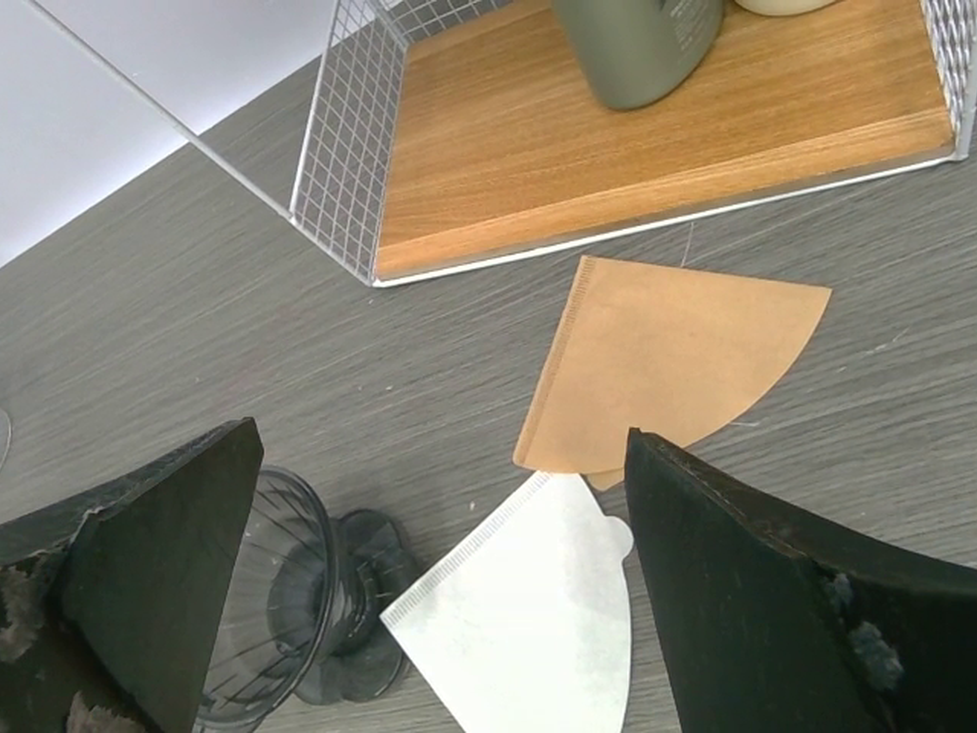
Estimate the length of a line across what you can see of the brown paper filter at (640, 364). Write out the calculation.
Actual span ~ 9.8 cm
Edge pixels: (556, 335), (752, 404)
Apparent span = sqrt((752 - 556)**2 + (404 - 335)**2) = 208 px
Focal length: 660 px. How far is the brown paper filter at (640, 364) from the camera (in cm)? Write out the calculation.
Distance from the camera = focal length * actual span / apparent span = 660 * 9.8 / 208 = 31.1 cm
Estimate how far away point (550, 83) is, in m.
0.388
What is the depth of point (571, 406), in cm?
31.8
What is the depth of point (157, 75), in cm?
57.5
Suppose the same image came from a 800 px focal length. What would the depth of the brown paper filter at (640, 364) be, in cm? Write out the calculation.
Distance from the camera = focal length * actual span / apparent span = 800 * 9.8 / 208 = 37.7 cm
